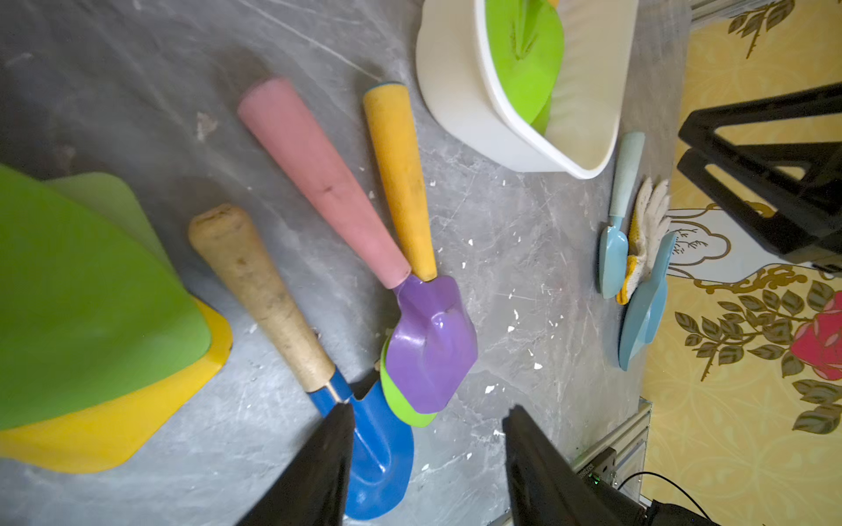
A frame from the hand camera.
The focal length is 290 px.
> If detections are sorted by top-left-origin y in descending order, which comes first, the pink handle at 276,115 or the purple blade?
the purple blade
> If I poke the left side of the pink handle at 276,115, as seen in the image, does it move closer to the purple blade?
yes
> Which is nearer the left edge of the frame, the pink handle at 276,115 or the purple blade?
the pink handle
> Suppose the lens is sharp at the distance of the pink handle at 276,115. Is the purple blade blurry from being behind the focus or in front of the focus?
behind the focus
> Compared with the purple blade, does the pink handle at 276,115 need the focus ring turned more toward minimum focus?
yes
